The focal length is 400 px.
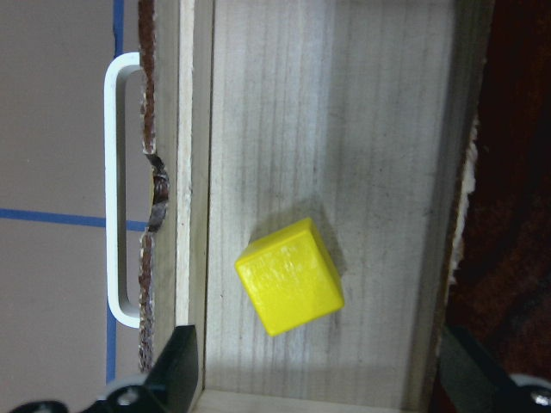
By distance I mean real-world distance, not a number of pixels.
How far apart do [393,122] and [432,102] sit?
0.088 ft

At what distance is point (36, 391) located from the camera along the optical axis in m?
0.424

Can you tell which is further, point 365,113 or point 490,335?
point 365,113

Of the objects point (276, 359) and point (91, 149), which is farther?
point (91, 149)

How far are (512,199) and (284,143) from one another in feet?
0.452

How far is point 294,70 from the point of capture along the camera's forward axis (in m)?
0.256

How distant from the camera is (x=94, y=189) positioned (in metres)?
0.394

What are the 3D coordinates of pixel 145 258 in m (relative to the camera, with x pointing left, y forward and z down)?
(0.069, 0.210, 0.027)

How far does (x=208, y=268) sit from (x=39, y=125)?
0.249 metres

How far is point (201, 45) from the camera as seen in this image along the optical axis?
9.41 inches

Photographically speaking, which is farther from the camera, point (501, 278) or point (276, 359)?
point (276, 359)

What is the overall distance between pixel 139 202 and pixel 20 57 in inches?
7.06

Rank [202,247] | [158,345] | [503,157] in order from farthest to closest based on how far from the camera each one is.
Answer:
[202,247] → [158,345] → [503,157]

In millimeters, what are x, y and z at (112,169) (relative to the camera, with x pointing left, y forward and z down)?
(99, 239, -23)

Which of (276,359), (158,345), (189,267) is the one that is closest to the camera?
(158,345)

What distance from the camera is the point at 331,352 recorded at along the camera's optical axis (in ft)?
0.922

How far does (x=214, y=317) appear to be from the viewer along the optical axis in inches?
11.10

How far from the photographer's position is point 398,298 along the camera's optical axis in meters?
0.272

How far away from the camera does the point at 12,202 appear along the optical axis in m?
0.399

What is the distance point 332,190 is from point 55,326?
33.3 centimetres

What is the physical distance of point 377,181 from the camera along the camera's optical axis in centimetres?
26.3

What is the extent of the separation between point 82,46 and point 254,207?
0.831ft

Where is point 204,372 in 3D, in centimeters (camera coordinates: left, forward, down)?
(5.3, 29.1, 12.0)
